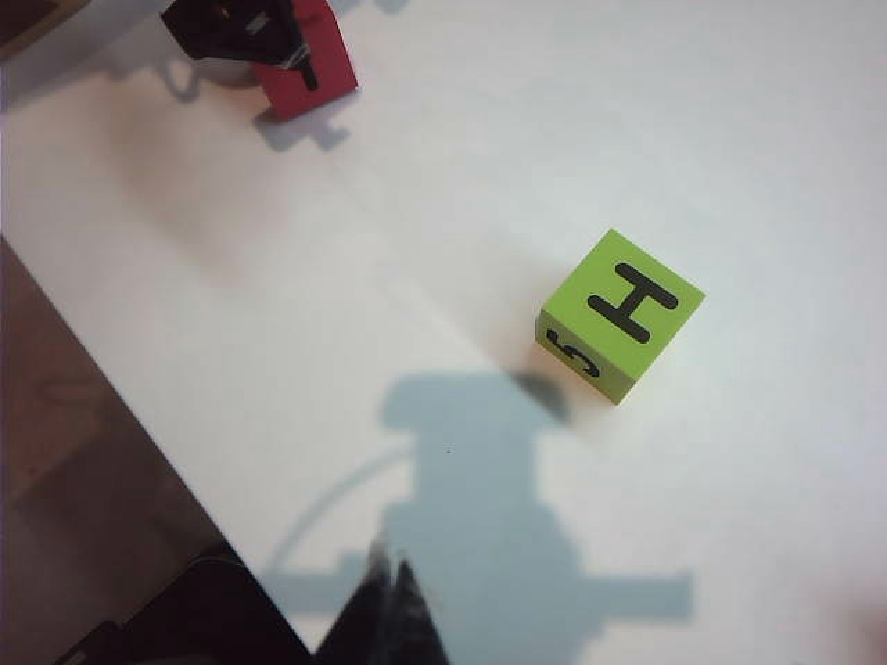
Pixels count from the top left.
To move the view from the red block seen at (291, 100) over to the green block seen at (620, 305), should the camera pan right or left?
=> right
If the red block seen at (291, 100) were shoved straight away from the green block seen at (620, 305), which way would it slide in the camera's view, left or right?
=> left
